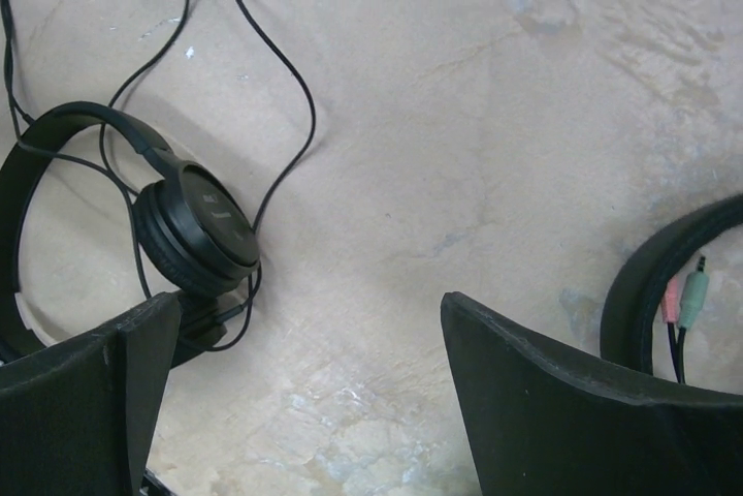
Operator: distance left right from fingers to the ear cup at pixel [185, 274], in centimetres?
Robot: Left: 5.9 cm
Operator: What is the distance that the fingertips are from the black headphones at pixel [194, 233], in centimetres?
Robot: 8.2 cm
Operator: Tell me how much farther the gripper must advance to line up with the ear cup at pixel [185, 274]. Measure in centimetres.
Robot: 4.3 cm
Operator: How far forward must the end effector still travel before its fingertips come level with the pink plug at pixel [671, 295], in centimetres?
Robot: 3.7 cm
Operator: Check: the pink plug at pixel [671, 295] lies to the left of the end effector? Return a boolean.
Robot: False
